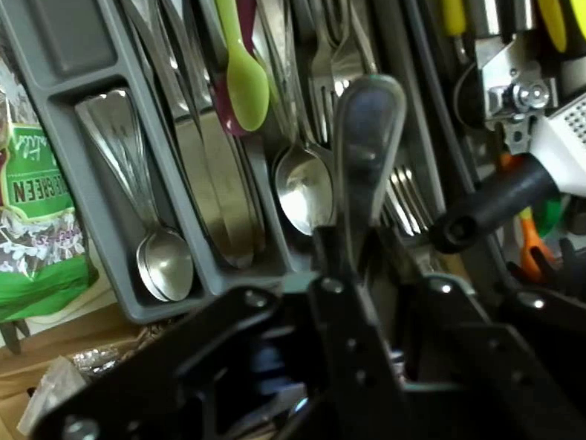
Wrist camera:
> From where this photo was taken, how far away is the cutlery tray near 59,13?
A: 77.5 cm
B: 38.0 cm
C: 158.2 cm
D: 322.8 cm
B
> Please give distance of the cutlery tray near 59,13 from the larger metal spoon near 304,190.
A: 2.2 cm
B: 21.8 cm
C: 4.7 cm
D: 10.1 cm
B
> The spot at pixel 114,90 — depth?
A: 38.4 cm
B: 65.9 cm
A
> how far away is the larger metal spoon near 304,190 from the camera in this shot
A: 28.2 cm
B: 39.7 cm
B
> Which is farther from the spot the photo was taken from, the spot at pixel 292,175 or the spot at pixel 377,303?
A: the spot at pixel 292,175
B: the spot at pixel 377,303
A
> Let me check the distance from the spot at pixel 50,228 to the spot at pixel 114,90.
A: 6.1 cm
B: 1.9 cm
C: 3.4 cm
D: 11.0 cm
D
